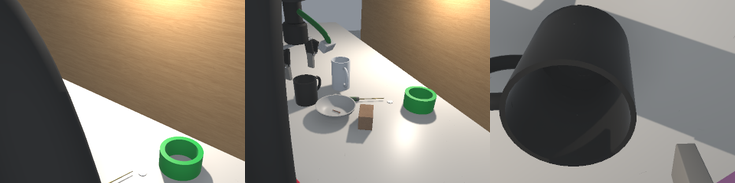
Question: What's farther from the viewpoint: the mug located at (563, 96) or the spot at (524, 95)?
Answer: The mug located at (563, 96)

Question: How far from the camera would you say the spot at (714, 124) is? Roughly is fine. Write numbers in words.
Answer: Twenty-six centimetres

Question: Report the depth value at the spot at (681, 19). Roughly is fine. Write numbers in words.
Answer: Twenty centimetres

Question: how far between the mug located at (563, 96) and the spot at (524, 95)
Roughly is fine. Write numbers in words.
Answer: Four centimetres

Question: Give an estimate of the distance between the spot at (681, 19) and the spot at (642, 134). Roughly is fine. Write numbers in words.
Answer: Eleven centimetres

